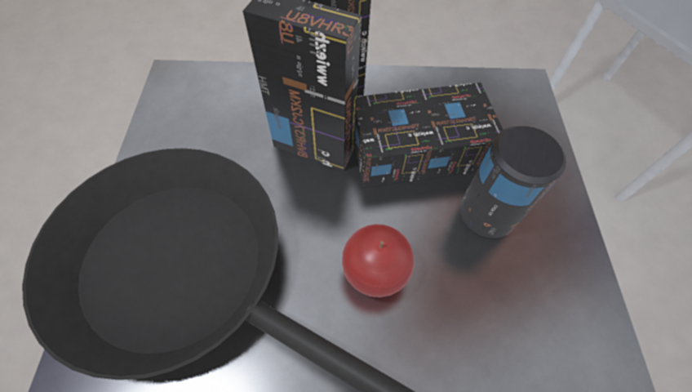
Input: Is the spot at [206, 177] more in the foreground than the box at [307, 75]?
Output: Nope.
Input: Camera-to-spot at [139, 261] range? Roughly is fine.
Output: That's 17 inches.
Input: Estimate the camera's range to the pan at [165, 271]. Roughly is fine.
Output: It's 16 inches away.
Input: Range to the can at [512, 180]? Roughly is fine.
Output: It's 14 inches away.
Input: Please compute the straight-line distance between the spot at [287, 344] and the pan at [165, 271]. Roughly is fine.
Output: Around 7 inches, point to point.
Input: What's the distance to the spot at [300, 309] from the camera position? Roughly is fine.
Output: It's 16 inches away.
